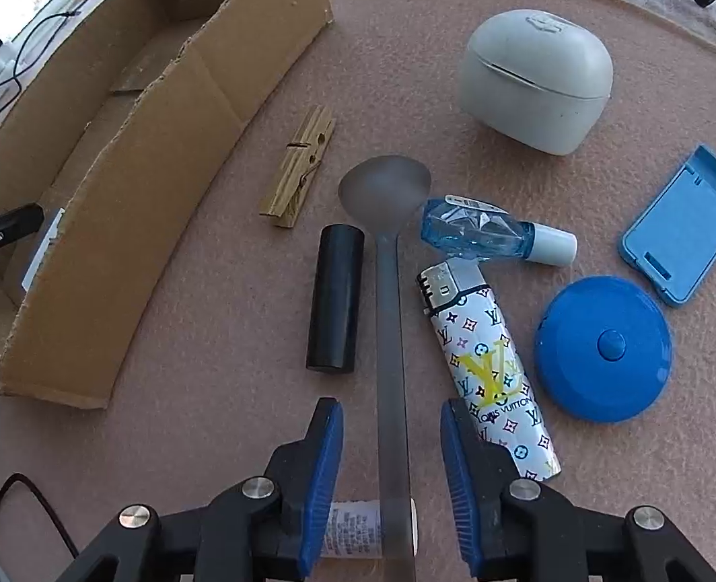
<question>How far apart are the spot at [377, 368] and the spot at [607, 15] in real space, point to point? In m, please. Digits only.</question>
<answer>0.244</answer>
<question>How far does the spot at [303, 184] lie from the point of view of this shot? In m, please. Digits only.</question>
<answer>0.169</answer>
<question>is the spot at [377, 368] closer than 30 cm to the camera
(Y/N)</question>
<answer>Y</answer>
